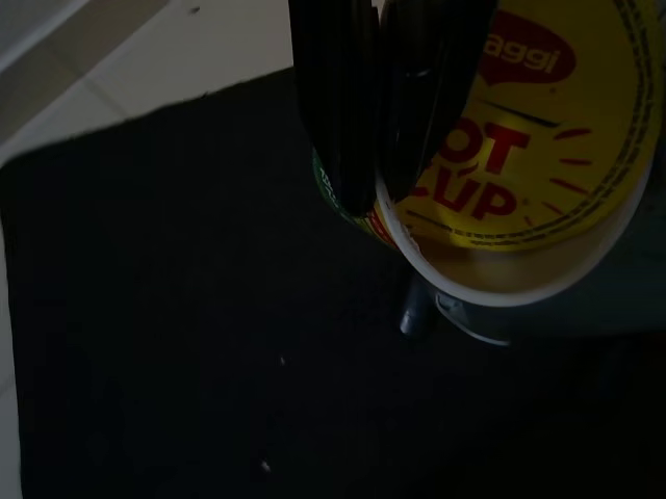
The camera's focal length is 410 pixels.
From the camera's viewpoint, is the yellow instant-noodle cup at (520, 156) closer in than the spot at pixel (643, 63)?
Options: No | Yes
No
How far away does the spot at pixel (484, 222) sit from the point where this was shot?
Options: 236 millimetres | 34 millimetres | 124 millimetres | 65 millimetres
124 millimetres
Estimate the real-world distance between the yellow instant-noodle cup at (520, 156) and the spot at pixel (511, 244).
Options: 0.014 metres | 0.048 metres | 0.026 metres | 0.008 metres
0.026 metres
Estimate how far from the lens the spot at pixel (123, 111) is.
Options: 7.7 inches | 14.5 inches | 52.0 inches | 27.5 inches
27.5 inches
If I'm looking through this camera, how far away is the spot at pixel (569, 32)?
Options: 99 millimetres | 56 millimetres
99 millimetres
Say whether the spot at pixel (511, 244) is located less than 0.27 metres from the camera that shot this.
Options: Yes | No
Yes
